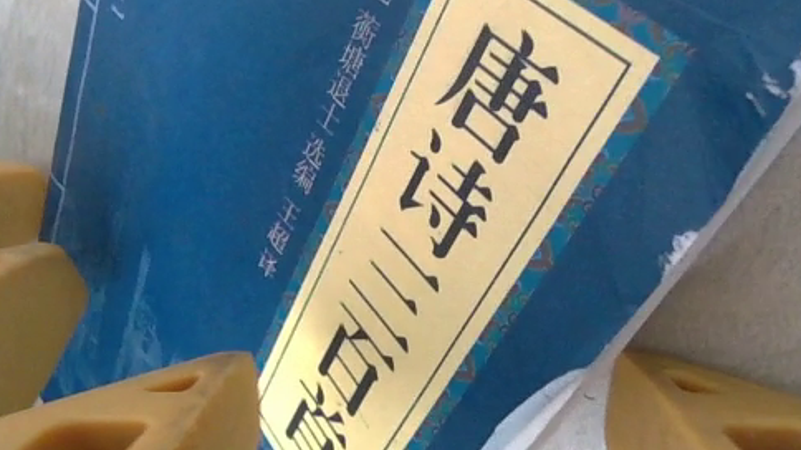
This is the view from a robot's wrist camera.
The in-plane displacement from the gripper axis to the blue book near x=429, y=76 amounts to 0.001 m to the left and 0.042 m up.
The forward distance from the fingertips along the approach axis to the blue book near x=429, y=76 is 0.012 m.
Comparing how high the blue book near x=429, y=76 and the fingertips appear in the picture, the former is higher.
